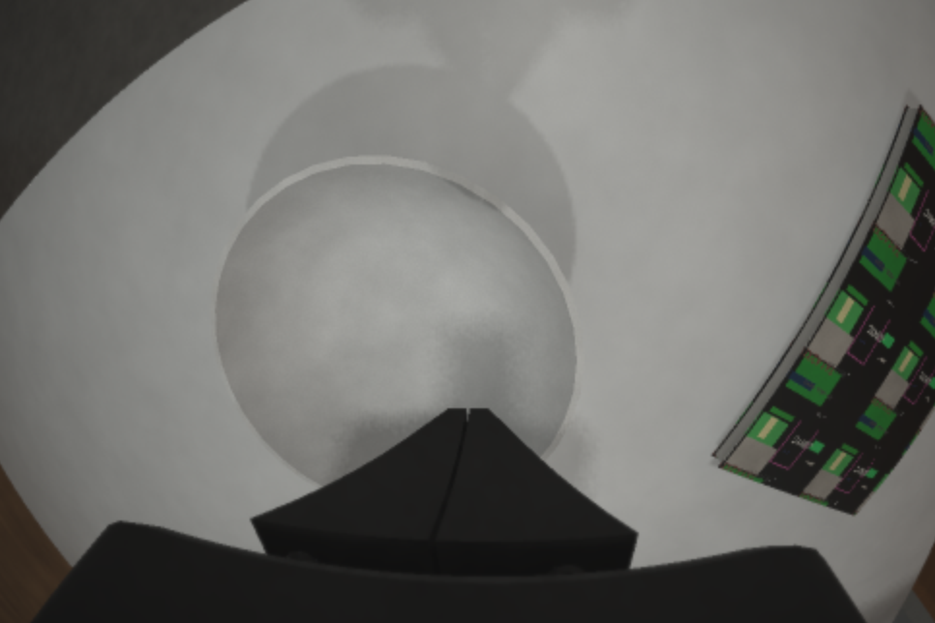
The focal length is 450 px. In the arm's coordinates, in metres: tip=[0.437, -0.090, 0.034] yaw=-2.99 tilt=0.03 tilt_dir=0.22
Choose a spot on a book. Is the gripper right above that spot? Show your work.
Book: at (879, 331)
Going straight down, the gripper lands at: (490, 302)
Offset right in the image: about 0.228 m
Offset up in the image: about -0.019 m
Image right, in the arm's axes = (cos(yaw), sin(yaw)) = (cos(-2.99), sin(-2.99)) = (-0.989, -0.151)
Image up, in the arm's axes = (-sin(yaw), cos(yaw)) = (0.151, -0.989)
Move = offset right * image right + offset up * image up = 0.228 * (-0.989, -0.151) + (-0.019) * (0.151, -0.989) = (-0.228, -0.016) m
Goal = tip + move = (0.437, -0.090) + (-0.228, -0.016) = (0.209, -0.106) m
Length of the move = sqrt((-0.228)^2 + (-0.016)^2) = 0.229 m
Lined up (within 0.02 m)? 0.229 >= 0.02, so no
